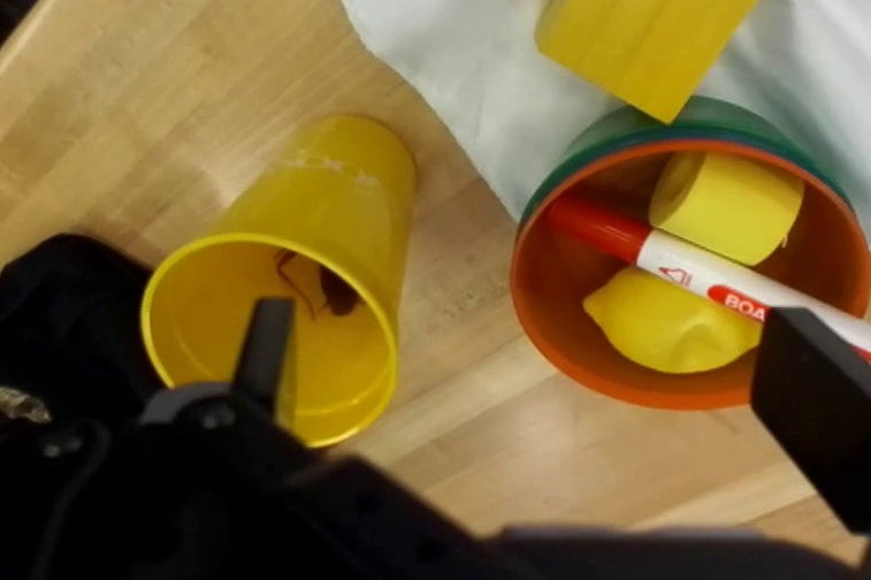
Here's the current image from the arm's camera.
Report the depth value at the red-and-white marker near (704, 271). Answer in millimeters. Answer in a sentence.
The red-and-white marker near (704, 271) lies at roughly 296 millimeters from the camera.
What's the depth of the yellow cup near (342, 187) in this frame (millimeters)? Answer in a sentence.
The depth of the yellow cup near (342, 187) is 298 millimeters.
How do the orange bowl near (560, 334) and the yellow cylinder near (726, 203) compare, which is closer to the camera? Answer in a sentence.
Of the orange bowl near (560, 334) and the yellow cylinder near (726, 203), the lower depth value goes to the yellow cylinder.
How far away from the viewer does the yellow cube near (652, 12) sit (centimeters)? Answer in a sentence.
The yellow cube near (652, 12) is at a depth of 26.4 centimeters.
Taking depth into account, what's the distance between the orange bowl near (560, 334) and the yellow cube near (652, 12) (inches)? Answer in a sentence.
The 3D distance between the orange bowl near (560, 334) and the yellow cube near (652, 12) comes to 5.1 inches.
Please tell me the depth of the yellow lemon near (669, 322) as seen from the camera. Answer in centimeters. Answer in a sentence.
From the lens, the yellow lemon near (669, 322) is about 31.1 centimeters away.
